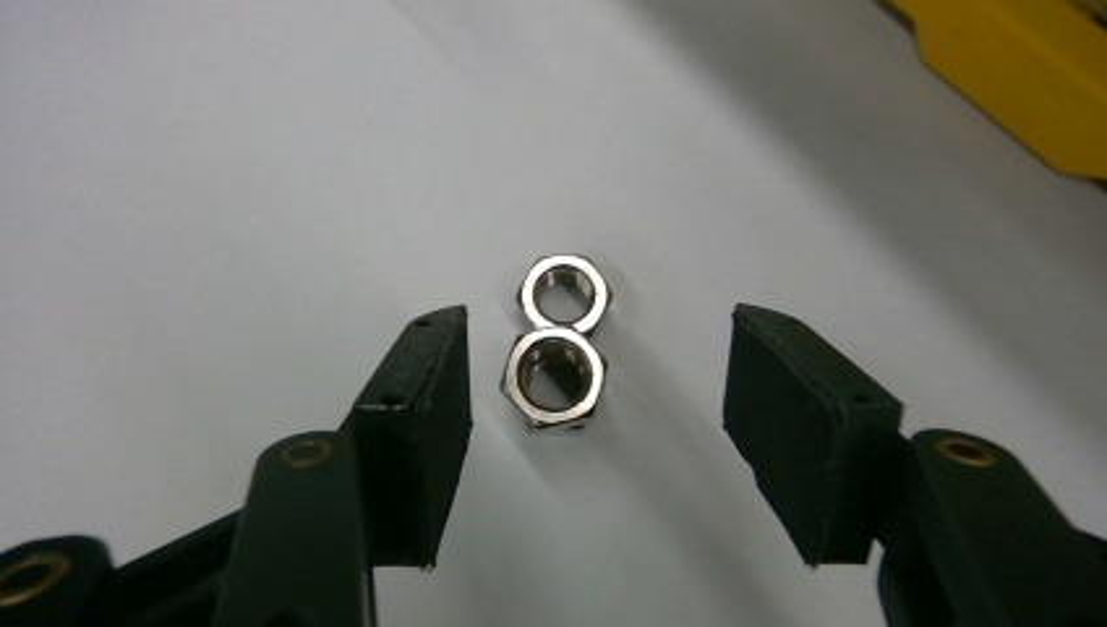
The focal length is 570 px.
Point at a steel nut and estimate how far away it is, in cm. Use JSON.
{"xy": [554, 372], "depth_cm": 14.1}
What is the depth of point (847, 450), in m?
0.069
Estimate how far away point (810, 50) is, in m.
0.167
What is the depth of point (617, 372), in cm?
14.2
